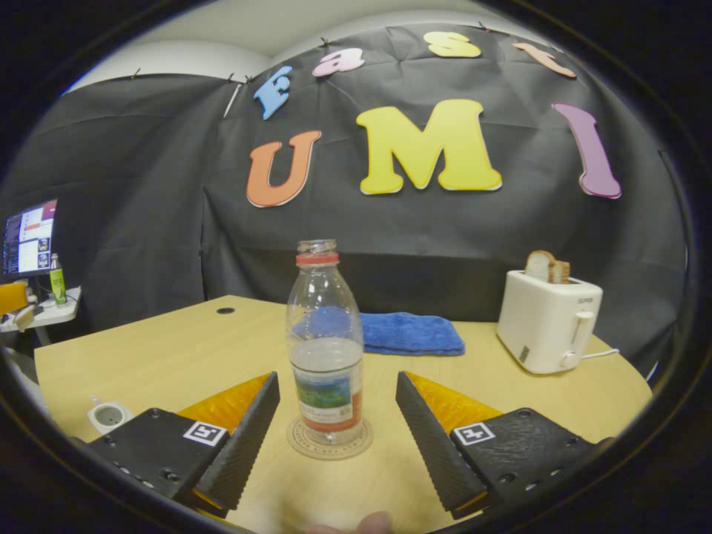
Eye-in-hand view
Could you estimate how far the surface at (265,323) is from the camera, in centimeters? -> 55.8 centimeters.
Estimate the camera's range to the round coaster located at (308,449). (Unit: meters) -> 0.172 meters.
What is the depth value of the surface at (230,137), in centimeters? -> 93.5 centimeters.
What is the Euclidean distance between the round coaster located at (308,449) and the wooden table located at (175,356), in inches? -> 14.3 inches.
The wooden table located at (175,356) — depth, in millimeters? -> 346 millimeters.
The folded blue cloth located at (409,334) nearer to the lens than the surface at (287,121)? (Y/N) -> Y.
